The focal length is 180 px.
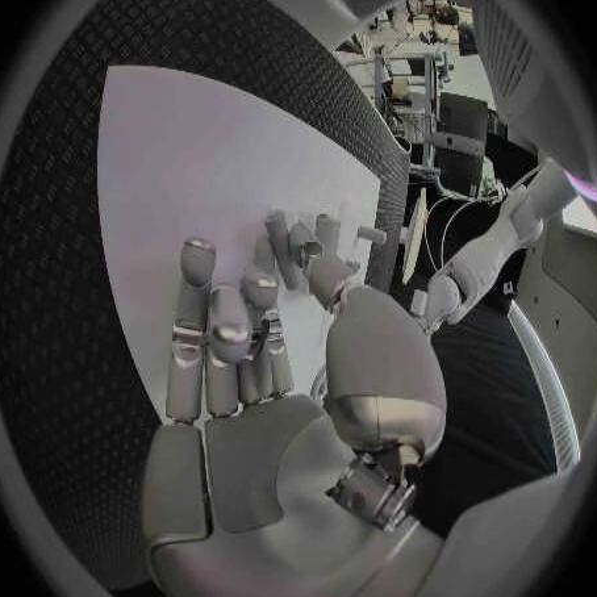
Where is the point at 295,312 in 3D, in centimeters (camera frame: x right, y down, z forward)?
(-0.4, 1.2, 19.8)

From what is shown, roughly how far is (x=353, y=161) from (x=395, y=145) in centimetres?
26.8

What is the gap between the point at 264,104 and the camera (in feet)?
0.320

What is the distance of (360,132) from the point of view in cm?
20.5

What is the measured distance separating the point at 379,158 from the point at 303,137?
230 mm

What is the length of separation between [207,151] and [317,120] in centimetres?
11.7

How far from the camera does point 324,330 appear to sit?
27.1 cm

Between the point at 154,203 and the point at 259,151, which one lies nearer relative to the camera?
the point at 154,203

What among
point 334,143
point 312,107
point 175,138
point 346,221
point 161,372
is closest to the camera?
point 175,138

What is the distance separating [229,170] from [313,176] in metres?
0.089

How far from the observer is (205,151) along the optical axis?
0.082m

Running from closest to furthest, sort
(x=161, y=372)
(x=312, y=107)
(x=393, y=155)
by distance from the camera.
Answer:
1. (x=161, y=372)
2. (x=312, y=107)
3. (x=393, y=155)

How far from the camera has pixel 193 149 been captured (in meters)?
0.076

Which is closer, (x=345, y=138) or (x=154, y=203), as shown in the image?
(x=154, y=203)

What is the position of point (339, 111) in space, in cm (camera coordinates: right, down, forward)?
(5.0, -17.7, 16.0)

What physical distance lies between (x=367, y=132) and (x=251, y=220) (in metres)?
0.242

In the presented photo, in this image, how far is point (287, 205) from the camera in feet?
0.469

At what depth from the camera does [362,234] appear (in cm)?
24.9

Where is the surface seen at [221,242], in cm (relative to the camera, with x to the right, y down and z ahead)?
(-5.1, -3.0, 10.9)

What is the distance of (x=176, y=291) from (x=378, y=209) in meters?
0.364

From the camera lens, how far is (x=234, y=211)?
109 millimetres

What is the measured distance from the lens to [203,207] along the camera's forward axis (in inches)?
3.64

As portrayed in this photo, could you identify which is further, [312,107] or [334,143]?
[334,143]
